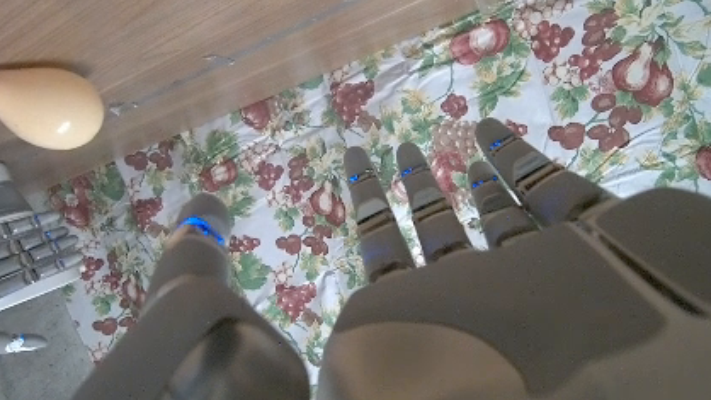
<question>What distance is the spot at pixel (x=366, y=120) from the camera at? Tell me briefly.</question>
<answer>Roughly 70.3 cm from the viewpoint.</answer>
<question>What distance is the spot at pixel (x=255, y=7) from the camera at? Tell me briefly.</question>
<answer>Roughly 36.5 cm from the viewpoint.</answer>
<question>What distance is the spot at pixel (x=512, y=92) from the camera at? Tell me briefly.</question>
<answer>Roughly 63.7 cm from the viewpoint.</answer>
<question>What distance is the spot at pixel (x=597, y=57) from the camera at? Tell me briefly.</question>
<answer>Roughly 59.1 cm from the viewpoint.</answer>
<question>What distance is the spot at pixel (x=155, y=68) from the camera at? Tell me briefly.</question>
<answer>Roughly 43.6 cm from the viewpoint.</answer>
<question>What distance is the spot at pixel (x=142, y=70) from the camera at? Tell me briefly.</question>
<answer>Roughly 42.9 cm from the viewpoint.</answer>
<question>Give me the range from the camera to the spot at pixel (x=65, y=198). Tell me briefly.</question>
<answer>Roughly 98.0 cm from the viewpoint.</answer>
